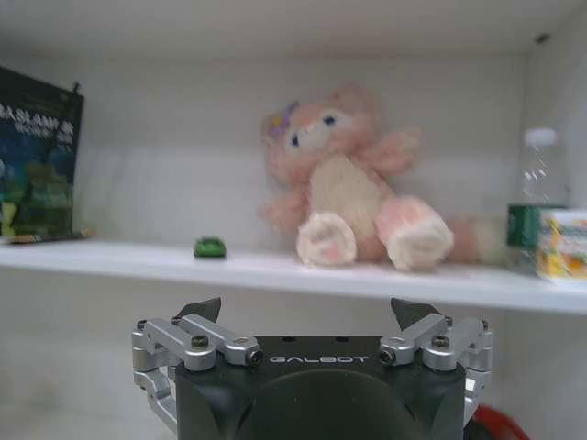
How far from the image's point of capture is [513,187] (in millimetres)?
563

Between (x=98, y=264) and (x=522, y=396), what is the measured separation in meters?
0.599

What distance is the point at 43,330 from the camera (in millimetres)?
695

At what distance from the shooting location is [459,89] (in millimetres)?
569

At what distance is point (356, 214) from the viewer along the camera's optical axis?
0.468 meters

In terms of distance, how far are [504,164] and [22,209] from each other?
0.758 meters

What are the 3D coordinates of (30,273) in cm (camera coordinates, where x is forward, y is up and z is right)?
(69.6, -10.0, -50.7)

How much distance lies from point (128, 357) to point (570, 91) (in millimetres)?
807

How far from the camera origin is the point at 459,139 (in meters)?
0.573

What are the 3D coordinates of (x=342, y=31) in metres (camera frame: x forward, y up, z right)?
(0.508, 0.273, 0.076)

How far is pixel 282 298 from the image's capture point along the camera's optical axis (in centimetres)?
62.0

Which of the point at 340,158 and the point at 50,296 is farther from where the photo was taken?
the point at 50,296

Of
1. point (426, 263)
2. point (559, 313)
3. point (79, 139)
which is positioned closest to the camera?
point (426, 263)

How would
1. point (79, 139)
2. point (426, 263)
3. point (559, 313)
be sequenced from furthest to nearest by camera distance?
1. point (79, 139)
2. point (559, 313)
3. point (426, 263)

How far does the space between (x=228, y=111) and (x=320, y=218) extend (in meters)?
0.315

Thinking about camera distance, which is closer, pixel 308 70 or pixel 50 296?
pixel 308 70

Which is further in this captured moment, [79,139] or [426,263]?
[79,139]

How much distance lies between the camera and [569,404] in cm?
41.4

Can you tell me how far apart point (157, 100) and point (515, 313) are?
0.693 m

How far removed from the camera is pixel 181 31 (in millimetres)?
534

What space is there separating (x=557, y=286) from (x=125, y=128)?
0.685 metres

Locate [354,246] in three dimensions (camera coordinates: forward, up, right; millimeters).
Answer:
(421, -27, 76)

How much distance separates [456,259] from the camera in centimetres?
51.7
